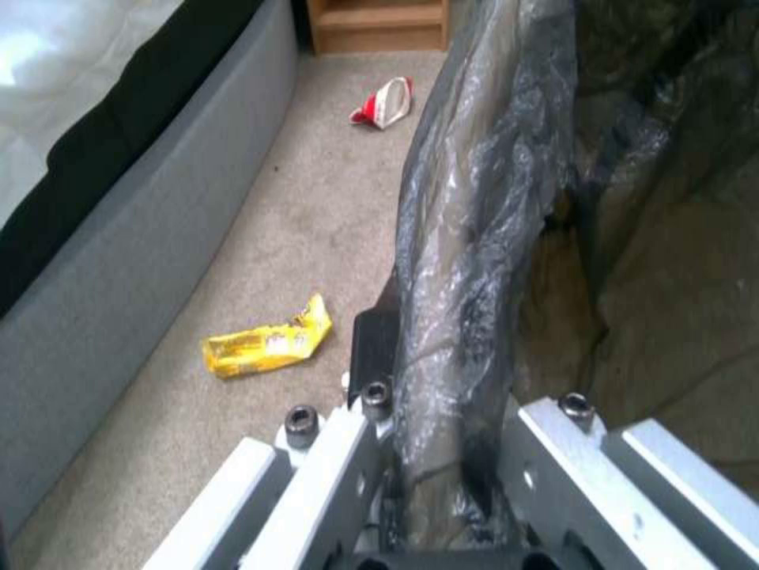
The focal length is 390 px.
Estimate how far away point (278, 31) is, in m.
0.910
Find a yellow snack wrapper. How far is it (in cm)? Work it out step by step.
Pixel: (266, 343)
Opposite edges: (206, 368), (331, 318)
Size in pixels = sqrt((331 - 206)^2 + (368 - 318)^2) = 135 px
True size ≈ 19.0 cm
Distance from the camera = focal length * true size / size in pixels = 390 * 19.0 / 135 = 54.9 cm
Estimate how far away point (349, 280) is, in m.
0.671
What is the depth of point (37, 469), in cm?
48.6
